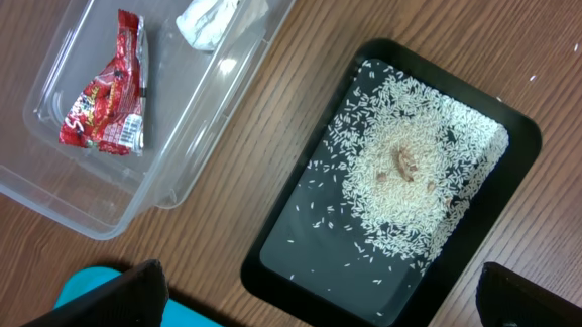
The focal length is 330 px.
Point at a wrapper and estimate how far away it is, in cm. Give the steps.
Pixel: (101, 90)
Endpoints: (98, 151), (126, 11)
Span in the image = √((126 - 98)² + (151 - 11)²) = 143 px
Real span ≈ 13.2 cm
Distance from the camera = focal length × real span / span in the image = 330 × 13.2 / 143 = 30.5 cm
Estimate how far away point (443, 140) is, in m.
0.329
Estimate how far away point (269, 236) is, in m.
0.349
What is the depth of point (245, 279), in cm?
35.3
